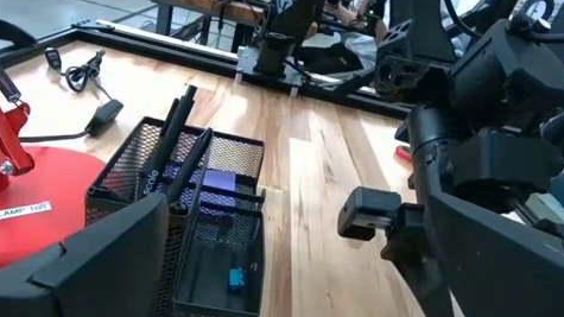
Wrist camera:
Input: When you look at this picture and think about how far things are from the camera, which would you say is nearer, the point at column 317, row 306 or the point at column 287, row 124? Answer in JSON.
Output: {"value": "point at column 317, row 306"}
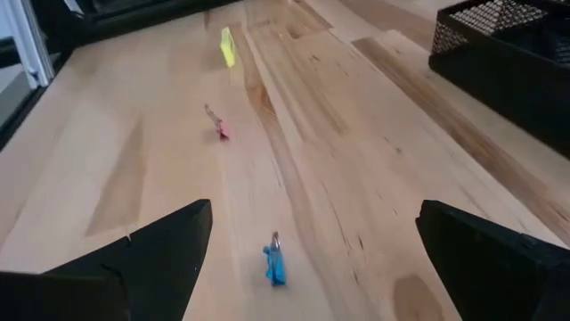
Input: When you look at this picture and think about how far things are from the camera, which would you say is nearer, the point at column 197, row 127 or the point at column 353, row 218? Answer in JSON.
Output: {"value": "point at column 353, row 218"}
